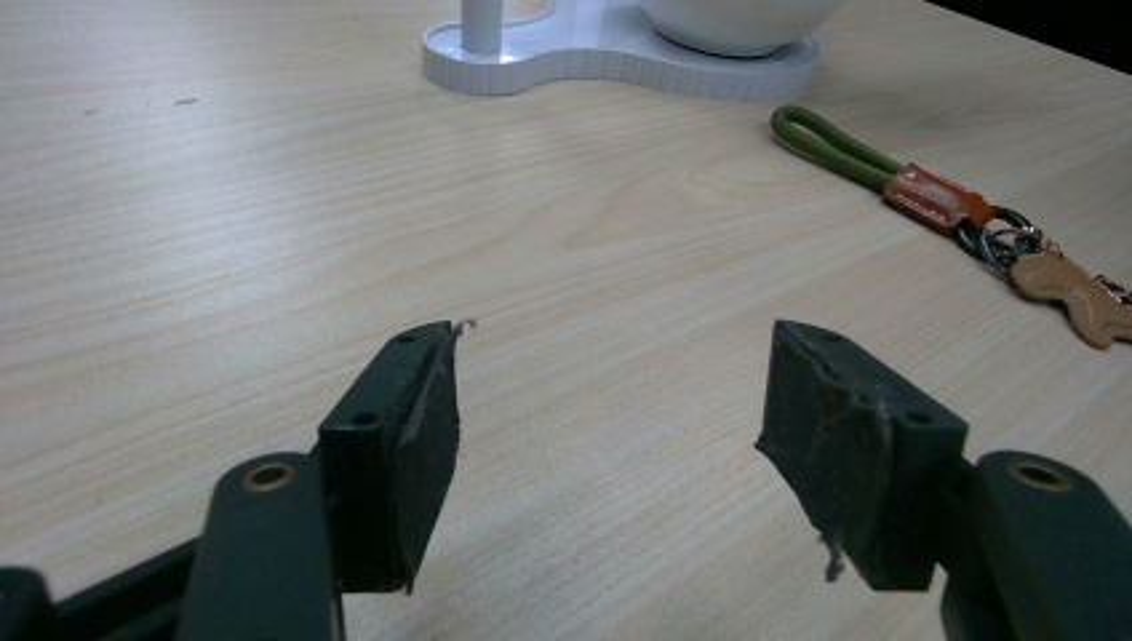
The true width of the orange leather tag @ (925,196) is 21mm.
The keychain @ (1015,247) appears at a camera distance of 224mm.
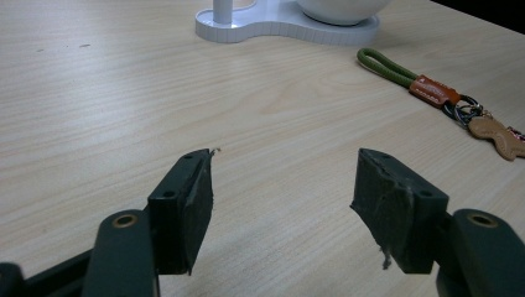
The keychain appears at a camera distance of 228mm.
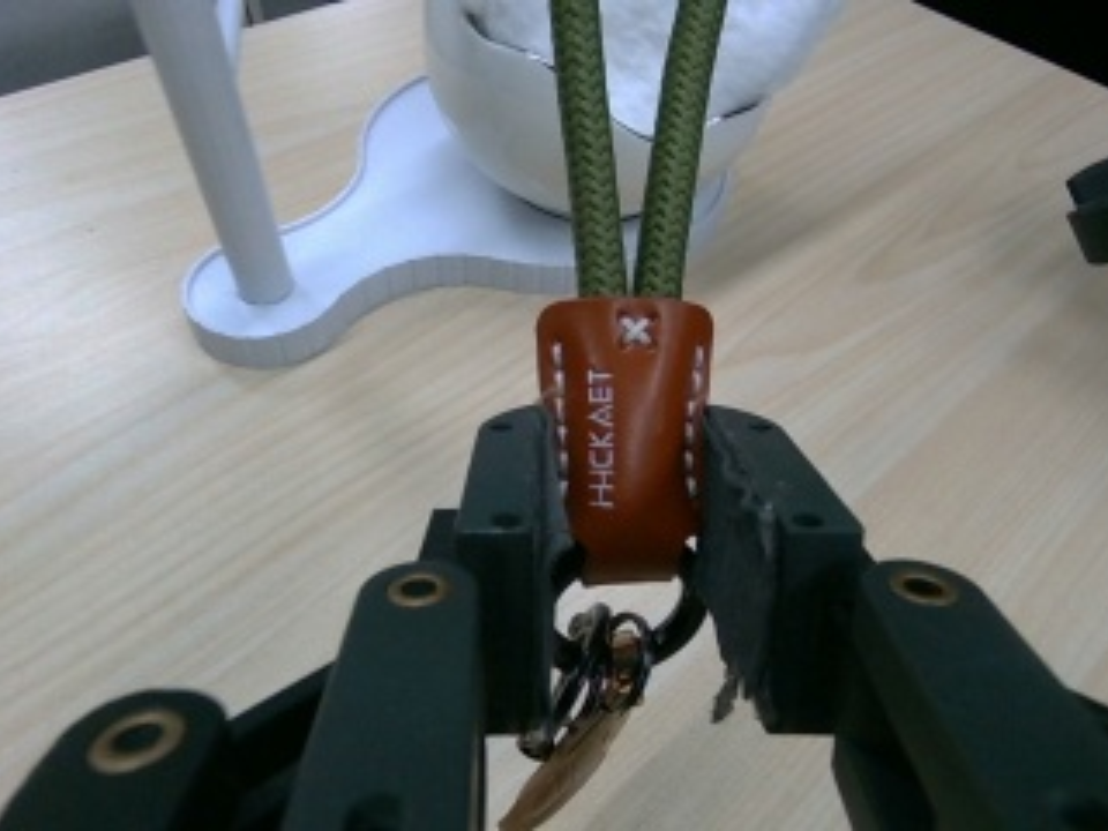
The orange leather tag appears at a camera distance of 87mm.
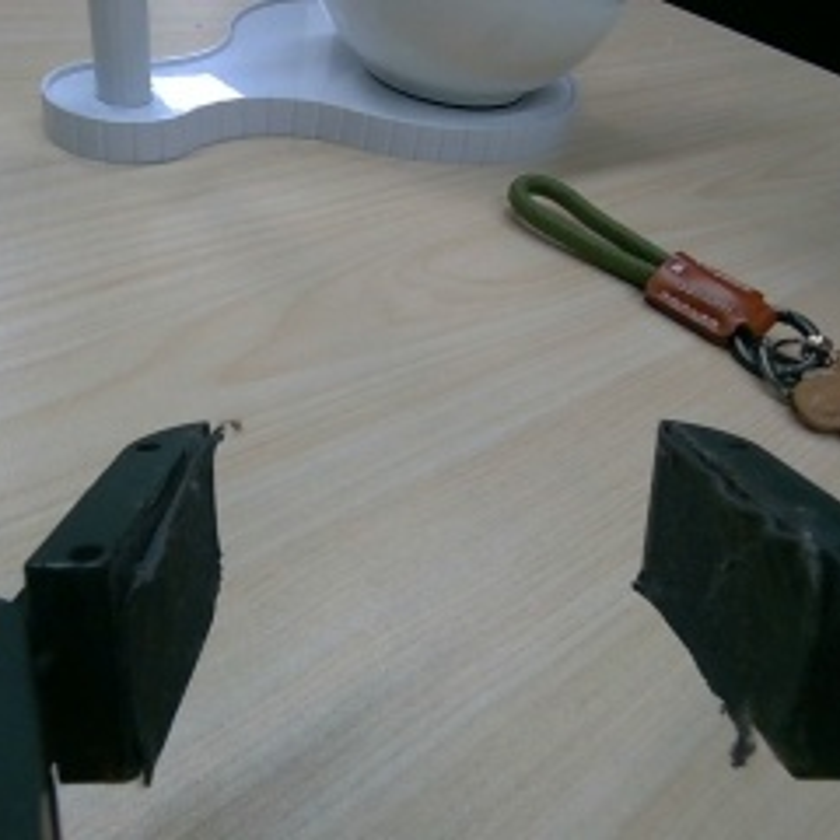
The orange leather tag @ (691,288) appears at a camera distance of 250mm.
